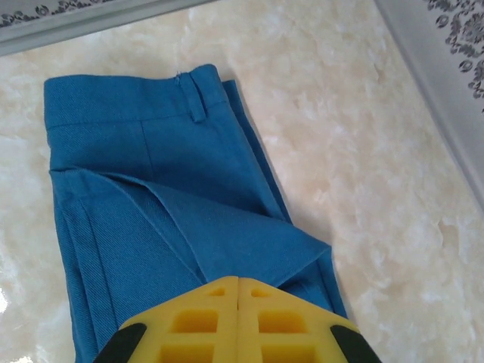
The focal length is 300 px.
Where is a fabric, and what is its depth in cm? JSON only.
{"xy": [174, 236], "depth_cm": 23.5}
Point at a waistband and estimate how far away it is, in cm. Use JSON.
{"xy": [81, 98], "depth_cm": 26.9}
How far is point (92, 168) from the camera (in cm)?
25.8
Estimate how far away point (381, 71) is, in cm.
37.2
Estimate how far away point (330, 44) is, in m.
0.36
